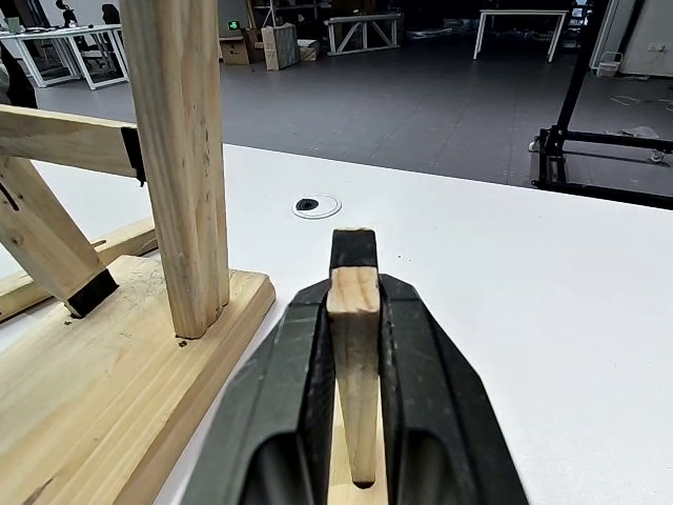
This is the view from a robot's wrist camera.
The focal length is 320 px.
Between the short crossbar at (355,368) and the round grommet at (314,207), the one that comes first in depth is the short crossbar.
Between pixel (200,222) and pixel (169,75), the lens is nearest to pixel (169,75).
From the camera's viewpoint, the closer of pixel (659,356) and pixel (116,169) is pixel (116,169).
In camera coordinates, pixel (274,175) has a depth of 39.6cm.
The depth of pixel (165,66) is 11.4cm.
